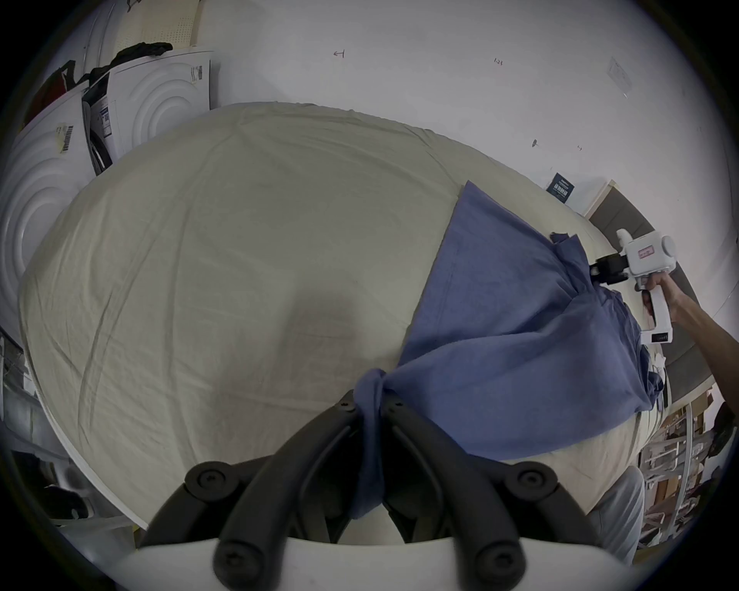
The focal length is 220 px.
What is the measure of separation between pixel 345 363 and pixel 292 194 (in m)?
0.194

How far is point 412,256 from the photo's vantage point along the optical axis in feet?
0.667

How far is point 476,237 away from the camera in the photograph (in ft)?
0.794

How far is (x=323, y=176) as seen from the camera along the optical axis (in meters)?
0.256

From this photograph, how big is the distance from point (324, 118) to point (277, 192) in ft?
1.504

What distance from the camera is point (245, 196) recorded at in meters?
0.205

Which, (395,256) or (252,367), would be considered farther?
(395,256)

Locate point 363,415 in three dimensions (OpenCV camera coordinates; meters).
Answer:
(-0.003, 0.055, 0.091)

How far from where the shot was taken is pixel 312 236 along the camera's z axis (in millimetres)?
190

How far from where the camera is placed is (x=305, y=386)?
12.0 cm

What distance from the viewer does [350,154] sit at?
0.319 m

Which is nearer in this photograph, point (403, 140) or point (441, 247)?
point (441, 247)

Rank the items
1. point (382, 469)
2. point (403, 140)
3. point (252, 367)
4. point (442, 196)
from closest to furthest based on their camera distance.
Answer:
point (382, 469) → point (252, 367) → point (442, 196) → point (403, 140)

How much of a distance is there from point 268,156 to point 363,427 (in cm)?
36.5

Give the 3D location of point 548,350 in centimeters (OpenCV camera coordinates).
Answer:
(17.3, 5.3, 16.3)

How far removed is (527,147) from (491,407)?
1.245m

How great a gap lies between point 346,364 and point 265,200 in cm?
19.3

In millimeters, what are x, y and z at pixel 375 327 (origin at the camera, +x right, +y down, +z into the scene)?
(4, 22, 153)

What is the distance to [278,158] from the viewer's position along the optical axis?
270 mm

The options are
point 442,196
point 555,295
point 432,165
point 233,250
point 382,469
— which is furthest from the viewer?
point 432,165

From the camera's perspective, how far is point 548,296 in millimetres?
200

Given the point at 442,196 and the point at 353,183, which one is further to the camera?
the point at 442,196
